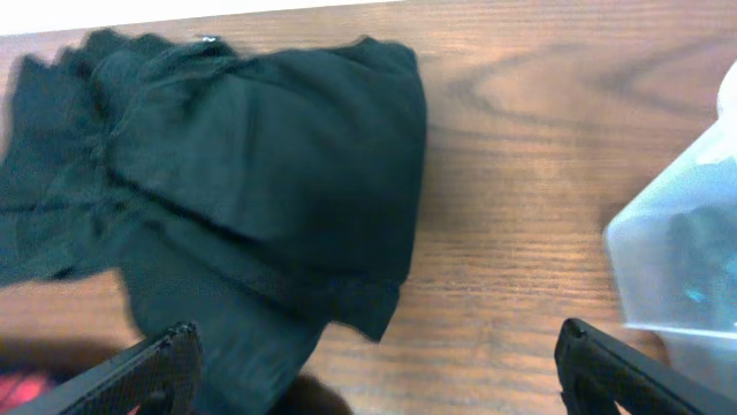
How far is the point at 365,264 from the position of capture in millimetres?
197

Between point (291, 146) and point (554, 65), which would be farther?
point (554, 65)

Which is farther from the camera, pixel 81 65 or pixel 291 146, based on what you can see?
pixel 81 65

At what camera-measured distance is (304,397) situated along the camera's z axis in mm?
220

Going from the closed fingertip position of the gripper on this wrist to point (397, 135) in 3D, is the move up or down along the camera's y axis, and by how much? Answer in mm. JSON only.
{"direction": "up", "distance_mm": 77}

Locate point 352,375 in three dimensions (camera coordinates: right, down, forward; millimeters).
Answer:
(-11, 99, 221)

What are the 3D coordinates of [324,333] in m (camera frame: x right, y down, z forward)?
(-0.029, 0.077, 0.231)

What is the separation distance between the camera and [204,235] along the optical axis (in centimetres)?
20.9

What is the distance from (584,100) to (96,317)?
14.65 inches

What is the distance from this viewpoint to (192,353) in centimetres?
9.1

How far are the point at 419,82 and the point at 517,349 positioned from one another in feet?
0.581

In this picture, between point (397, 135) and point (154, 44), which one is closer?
point (397, 135)

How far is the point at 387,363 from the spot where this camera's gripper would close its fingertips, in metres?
0.140

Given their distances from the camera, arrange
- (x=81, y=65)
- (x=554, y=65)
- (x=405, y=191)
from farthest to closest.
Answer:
1. (x=554, y=65)
2. (x=81, y=65)
3. (x=405, y=191)

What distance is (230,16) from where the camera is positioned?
0.332 metres

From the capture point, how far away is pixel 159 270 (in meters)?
0.201

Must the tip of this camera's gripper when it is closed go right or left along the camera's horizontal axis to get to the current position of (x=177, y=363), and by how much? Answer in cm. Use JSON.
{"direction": "left", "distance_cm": 4.3}

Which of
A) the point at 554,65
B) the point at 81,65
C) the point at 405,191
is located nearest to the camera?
the point at 405,191

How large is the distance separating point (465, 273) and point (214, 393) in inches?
6.08

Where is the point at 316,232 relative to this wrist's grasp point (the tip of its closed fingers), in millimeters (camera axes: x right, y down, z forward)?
(-29, -21, 110)

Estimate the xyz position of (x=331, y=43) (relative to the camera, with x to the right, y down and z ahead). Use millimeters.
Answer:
(-34, -137, 309)

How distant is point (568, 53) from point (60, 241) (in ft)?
1.197

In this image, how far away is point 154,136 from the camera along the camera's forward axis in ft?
0.724

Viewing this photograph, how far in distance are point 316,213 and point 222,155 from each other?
0.065 meters

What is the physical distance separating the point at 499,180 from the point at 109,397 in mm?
237

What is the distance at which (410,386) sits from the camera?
0.216m

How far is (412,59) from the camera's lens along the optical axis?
0.257 meters
